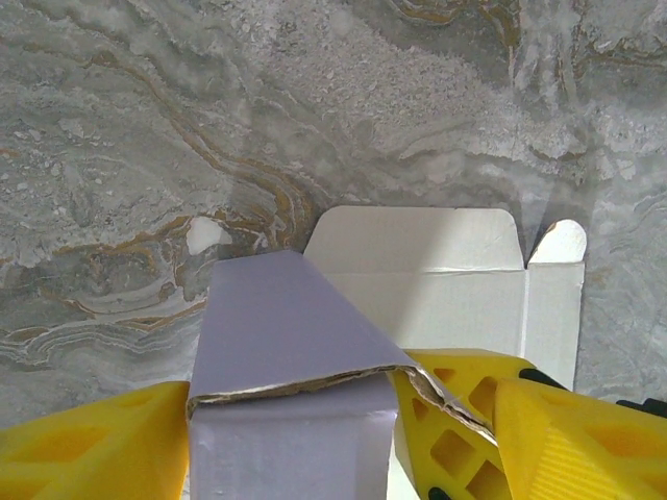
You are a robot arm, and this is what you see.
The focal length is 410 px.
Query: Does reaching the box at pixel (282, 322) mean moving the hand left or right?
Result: My answer: left.
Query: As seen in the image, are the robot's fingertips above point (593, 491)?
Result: Yes.
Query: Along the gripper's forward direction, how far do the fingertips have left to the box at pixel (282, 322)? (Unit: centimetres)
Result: Looks like 2.0 centimetres.
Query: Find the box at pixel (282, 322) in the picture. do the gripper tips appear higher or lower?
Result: In the picture, the gripper tips appear lower than the box at pixel (282, 322).
